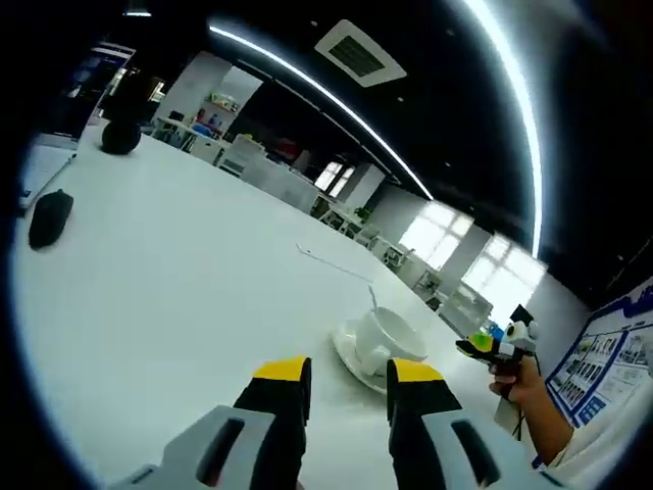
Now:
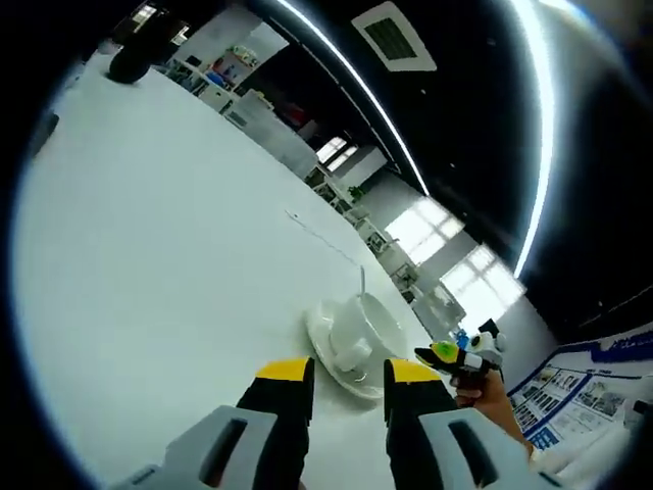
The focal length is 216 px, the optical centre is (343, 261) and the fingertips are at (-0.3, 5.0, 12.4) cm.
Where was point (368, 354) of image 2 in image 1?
[387, 357]
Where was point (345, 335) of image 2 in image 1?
[366, 345]
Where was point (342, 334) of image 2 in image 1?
[363, 345]
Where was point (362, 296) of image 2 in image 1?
[376, 310]
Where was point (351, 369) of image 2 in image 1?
[374, 372]
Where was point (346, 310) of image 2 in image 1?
[364, 325]
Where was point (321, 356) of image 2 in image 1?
[350, 366]
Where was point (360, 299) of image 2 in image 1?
[374, 313]
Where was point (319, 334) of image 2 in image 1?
[346, 349]
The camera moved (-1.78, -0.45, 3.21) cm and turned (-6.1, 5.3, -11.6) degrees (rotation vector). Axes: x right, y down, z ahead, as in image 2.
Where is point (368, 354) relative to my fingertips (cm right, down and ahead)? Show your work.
Match in image 1: (387, 357)
Lens distortion: small
Without the rotation = (387, 357) rotated by (6.1, -5.3, 11.6) degrees = (348, 334)
Parallax in x = 348 - 368 = -20 px
Pixels from centre = 348 - 343 = 5 px
Depth = (focal length × move right - pixels from centre × move ahead) / parallax = (216 × (-1.78) - 5 × 3.21) / (-20) = (-384.48 - 16.05) / (-20) = -400.53 / (-20) = 20.0 cm
Right of the camera ≈ 2.5 cm
Down from the camera ≈ 9.2 cm
Offset = (right, down, depth) - fingertips = (2.5, 9.2, 20.0) - (-0.3, 5.0, 12.4) = (2.8, 4.2, 7.6) cm
Between the fingers? no
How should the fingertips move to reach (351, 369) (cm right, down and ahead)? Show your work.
Match in image 1: (374, 372)
Lens distortion: too large to triangulate
Depth by eye ≈ 20.6 cm
Right of the camera ≈ 0.8 cm
Down from the camera ≈ 11.2 cm
Offset = (right, down, depth) - fingertips = (0.8, 11.2, 20.6) - (-0.3, 5.0, 12.4) = (1.1, 6.2, 8.2) cm
Between the fingers? no
